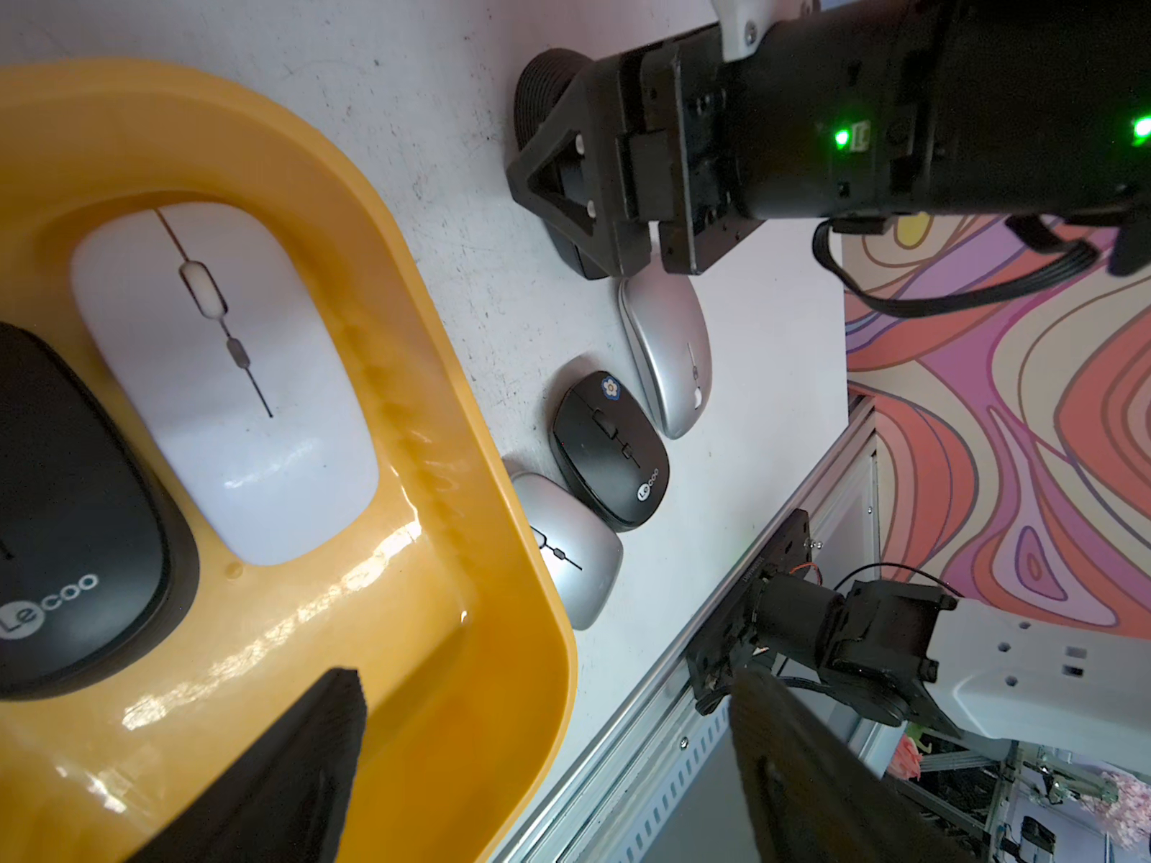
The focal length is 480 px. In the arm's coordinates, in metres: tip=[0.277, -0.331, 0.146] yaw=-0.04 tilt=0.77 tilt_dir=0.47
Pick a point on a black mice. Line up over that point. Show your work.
Black mice: pixel (606, 441)
Where the gripper would land: (336, 527)
Error right in the picture: about 0.132 m
Error up in the picture: about 0.021 m
Picture right, in the arm's axes = (cos(yaw), sin(yaw)) = (cos(-0.04), sin(-0.04)) = (0.999, -0.040)
Picture up, in the arm's axes = (-sin(yaw), cos(yaw)) = (0.040, 0.999)
Move = error right * picture right + error up * picture up = 0.132 * (0.999, -0.040) + 0.021 * (0.040, 0.999) = (0.133, 0.016) m
Goal = tip + move = (0.277, -0.331) + (0.133, 0.016) = (0.410, -0.315) m
Length of the move = sqrt(0.133^2 + 0.016^2) = 0.134 m
Lined up before moving (within 0.02 m)? 0.134 >= 0.02, so no
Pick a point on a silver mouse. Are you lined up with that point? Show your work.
Silver mouse: pixel (663, 316)
Where the gripper would land: (336, 527)
Error right in the picture: about 0.184 m
Error up in the picture: about 0.086 m
Picture right, in the arm's axes = (cos(yaw), sin(yaw)) = (cos(-0.04), sin(-0.04)) = (0.999, -0.040)
Picture up, in the arm's axes = (-sin(yaw), cos(yaw)) = (0.040, 0.999)
Move = error right * picture right + error up * picture up = 0.184 * (0.999, -0.040) + 0.086 * (0.040, 0.999) = (0.187, 0.079) m
Goal = tip + move = (0.277, -0.331) + (0.187, 0.079) = (0.464, -0.252) m
Length of the move = sqrt(0.187^2 + 0.079^2) = 0.203 m
Lined up (within 0.02 m)? 0.203 >= 0.02, so no
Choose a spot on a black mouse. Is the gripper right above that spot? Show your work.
Black mouse: pixel (25, 567)
Where the gripper would land: (336, 527)
Error right in the picture: about -0.081 m
Error up in the picture: about 0.016 m (measured in the arm's xy plane; from this camera angle, the point appears below the landing spot)
Picture right, in the arm's axes = (cos(yaw), sin(yaw)) = (cos(-0.04), sin(-0.04)) = (0.999, -0.040)
Picture up, in the arm's axes = (-sin(yaw), cos(yaw)) = (0.040, 0.999)
Move = error right * picture right + error up * picture up = -0.081 * (0.999, -0.040) + 0.016 * (0.040, 0.999) = (-0.080, 0.019) m
Goal = tip + move = (0.277, -0.331) + (-0.080, 0.019) = (0.197, -0.312) m
Length of the move = sqrt((-0.080)^2 + 0.019^2) = 0.082 m
Lined up (within 0.02 m)? 0.082 >= 0.02, so no
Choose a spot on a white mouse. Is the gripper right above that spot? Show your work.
White mouse: pixel (198, 310)
Where the gripper would land: (336, 527)
Error right in the picture: about -0.041 m
Error up in the picture: about 0.075 m
Picture right, in the arm's axes = (cos(yaw), sin(yaw)) = (cos(-0.04), sin(-0.04)) = (0.999, -0.040)
Picture up, in the arm's axes = (-sin(yaw), cos(yaw)) = (0.040, 0.999)
Move = error right * picture right + error up * picture up = -0.041 * (0.999, -0.040) + 0.075 * (0.040, 0.999) = (-0.038, 0.077) m
Goal = tip + move = (0.277, -0.331) + (-0.038, 0.077) = (0.239, -0.254) m
Length of the move = sqrt((-0.038)^2 + 0.077^2) = 0.086 m
Lined up (within 0.02 m)? 0.086 >= 0.02, so no
